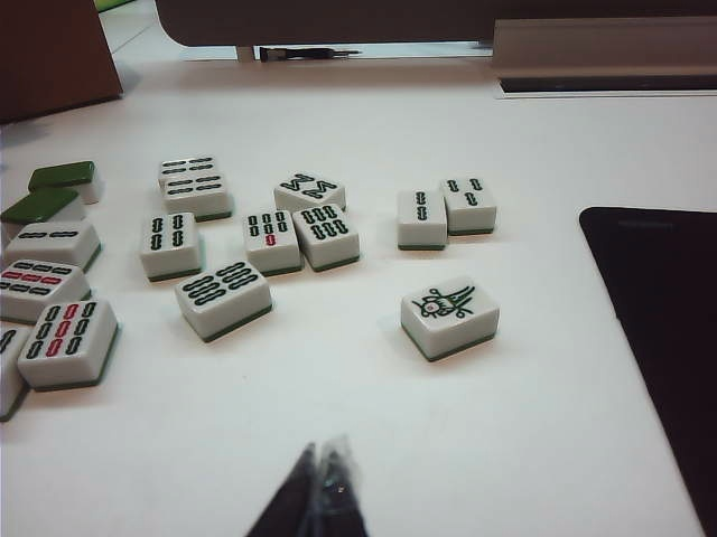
### From where this photo was taken, how far away is the spot at pixel (231, 201), in mm? A rough figure will do.
Approx. 388 millimetres

### hey which is further back, the spot at pixel (682, 201) or the spot at pixel (689, 293)
The spot at pixel (682, 201)

### Checking: how far is the spot at pixel (652, 510) from my camera right now, in mm? A rough figure will do.
Approx. 204 millimetres

### Is the spot at pixel (251, 275) farther from the camera than the spot at pixel (299, 212), or is it the other way around?
The spot at pixel (299, 212)

### What's the depth of the spot at pixel (201, 37) in this frame, in mm? A rough figure will do.
Approx. 682 millimetres

